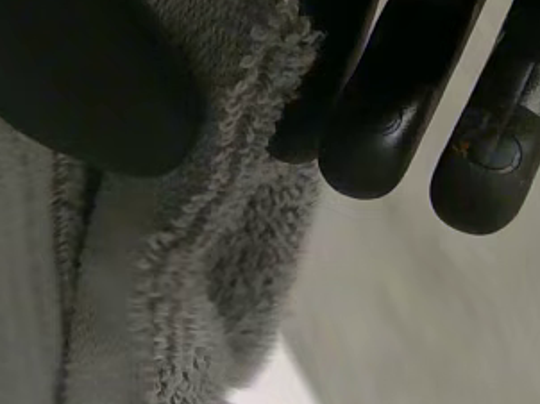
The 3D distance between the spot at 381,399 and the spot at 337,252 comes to 147 millimetres.
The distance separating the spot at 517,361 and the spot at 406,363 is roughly 99 millimetres.
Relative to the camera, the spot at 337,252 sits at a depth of 671 millimetres.
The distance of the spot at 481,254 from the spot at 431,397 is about 143 millimetres.
